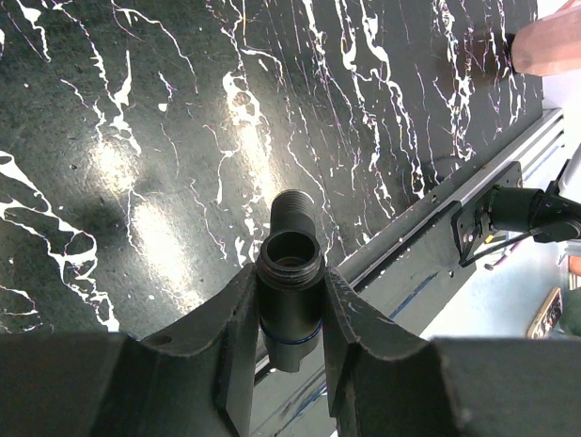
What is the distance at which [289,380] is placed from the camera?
1.135ft

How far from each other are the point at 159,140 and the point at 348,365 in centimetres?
22.5

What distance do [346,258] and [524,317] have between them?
50.3cm

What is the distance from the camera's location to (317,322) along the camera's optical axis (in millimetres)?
138

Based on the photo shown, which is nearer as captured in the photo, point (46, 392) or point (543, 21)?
point (46, 392)

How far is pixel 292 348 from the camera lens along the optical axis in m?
0.14

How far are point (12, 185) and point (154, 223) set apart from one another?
8.3 centimetres

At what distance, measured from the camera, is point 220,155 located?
28.2 cm

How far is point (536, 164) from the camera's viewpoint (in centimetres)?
63.7

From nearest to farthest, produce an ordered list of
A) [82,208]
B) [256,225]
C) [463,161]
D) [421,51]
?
[82,208] < [256,225] < [421,51] < [463,161]

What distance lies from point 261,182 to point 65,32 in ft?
0.53

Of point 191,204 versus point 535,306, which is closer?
point 191,204

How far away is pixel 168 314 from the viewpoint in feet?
0.89

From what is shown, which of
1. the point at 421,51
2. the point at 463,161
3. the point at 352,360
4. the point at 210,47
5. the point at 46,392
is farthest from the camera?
the point at 463,161

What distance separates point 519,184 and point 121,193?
0.59 m

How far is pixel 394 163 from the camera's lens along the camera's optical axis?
15.98 inches

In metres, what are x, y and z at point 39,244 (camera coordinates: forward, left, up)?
(0.218, 0.150, -0.015)

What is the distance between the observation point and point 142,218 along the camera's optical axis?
0.25m

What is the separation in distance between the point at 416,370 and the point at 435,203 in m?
0.47

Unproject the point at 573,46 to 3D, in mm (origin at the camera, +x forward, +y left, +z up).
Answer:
(471, -369, 223)

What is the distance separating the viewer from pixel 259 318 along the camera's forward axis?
0.14 m

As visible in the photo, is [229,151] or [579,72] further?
[579,72]

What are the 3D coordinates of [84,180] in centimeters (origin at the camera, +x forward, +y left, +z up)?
(22.9, 12.9, 2.4)
